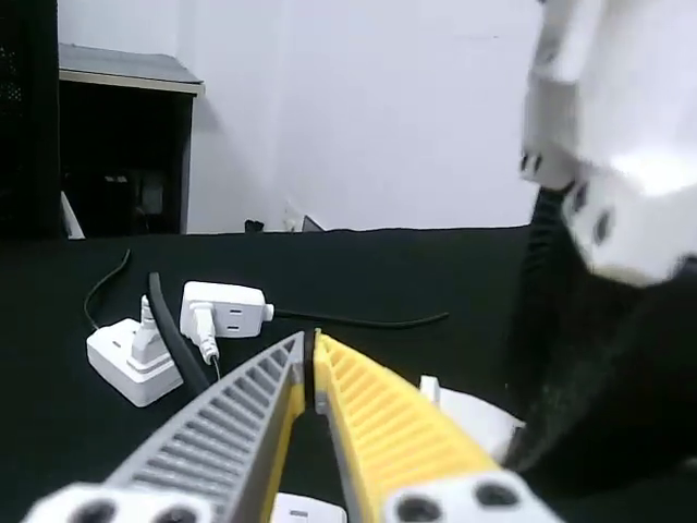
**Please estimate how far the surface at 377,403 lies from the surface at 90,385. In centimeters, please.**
~19.9 centimeters

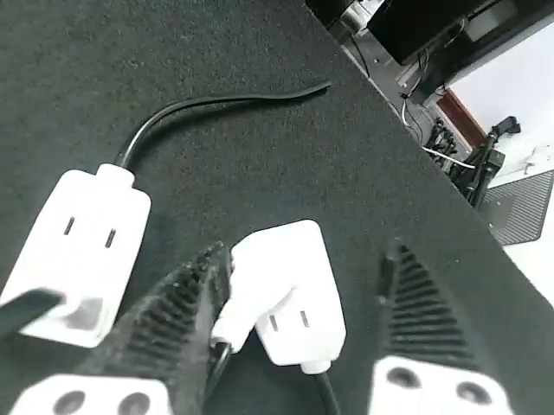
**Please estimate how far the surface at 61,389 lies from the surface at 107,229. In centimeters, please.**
~5.2 centimeters

